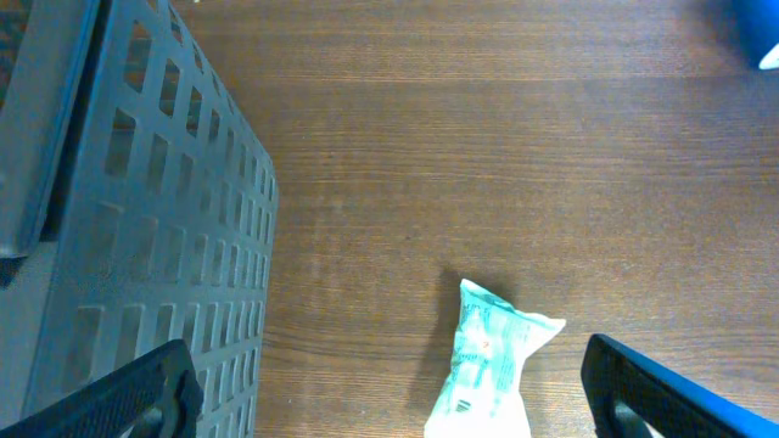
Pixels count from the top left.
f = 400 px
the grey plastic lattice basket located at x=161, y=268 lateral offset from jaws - Left: 101 millimetres.
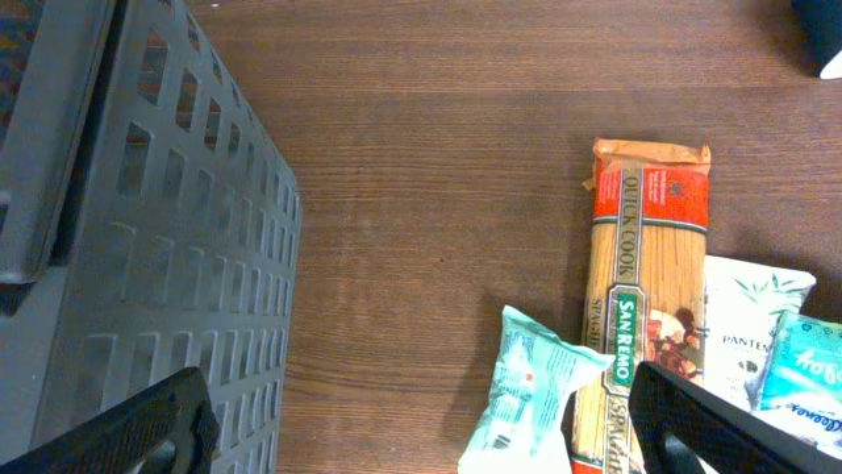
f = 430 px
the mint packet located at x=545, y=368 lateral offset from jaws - Right: 89 millimetres.
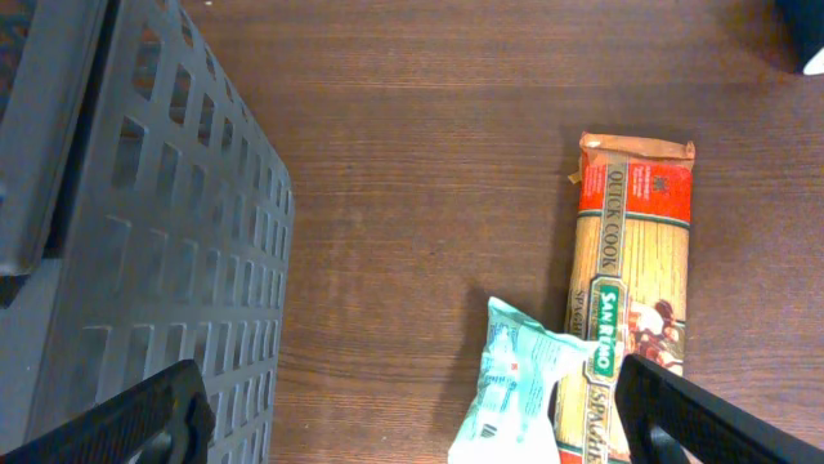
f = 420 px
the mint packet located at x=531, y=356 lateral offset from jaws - Right: 87 millimetres.
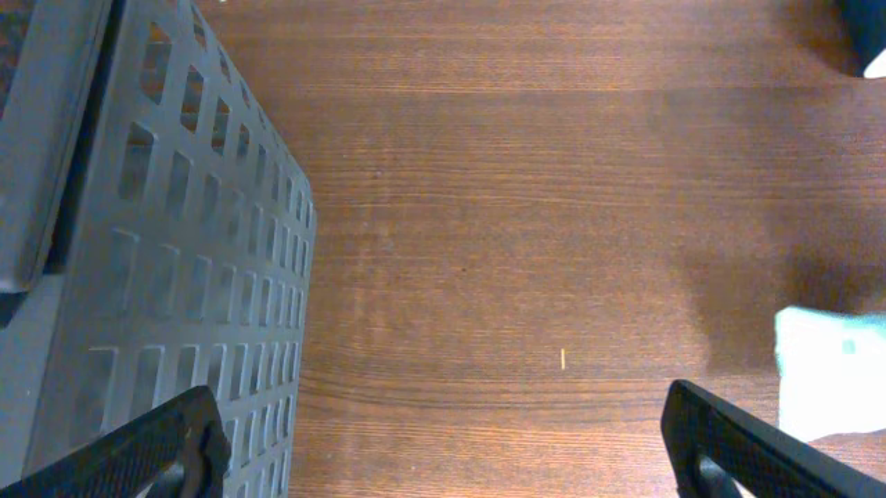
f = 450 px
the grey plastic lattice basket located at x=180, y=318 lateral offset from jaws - Left: 101 millimetres.
